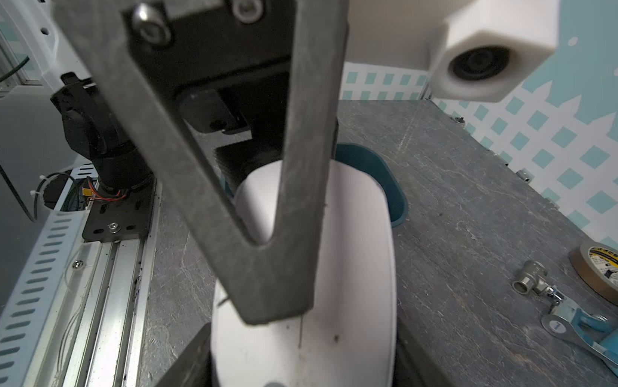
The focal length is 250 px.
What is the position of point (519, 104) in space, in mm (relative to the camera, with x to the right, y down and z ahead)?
(491, -192, 604)

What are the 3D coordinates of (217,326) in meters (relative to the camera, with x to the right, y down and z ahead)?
(-0.030, 0.040, 0.079)

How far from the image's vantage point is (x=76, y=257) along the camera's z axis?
285 mm

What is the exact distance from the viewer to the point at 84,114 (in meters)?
0.256

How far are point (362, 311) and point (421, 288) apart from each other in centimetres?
30.3

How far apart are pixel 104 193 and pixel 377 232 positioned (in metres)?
0.394

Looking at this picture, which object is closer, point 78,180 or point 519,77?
point 519,77

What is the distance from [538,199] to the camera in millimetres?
528

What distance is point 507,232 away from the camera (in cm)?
44.6

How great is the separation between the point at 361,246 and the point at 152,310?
27.7cm

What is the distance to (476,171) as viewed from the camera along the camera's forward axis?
563mm

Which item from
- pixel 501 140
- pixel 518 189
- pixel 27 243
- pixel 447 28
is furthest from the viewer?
pixel 501 140

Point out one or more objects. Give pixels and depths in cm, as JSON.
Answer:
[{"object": "mouse", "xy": [355, 291], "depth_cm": 8.1}]

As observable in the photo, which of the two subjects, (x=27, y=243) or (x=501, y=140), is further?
(x=501, y=140)

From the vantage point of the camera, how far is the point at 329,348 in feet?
0.252

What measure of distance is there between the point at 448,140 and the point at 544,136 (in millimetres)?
181

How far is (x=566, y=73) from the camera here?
0.523 m

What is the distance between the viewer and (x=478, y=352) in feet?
0.966
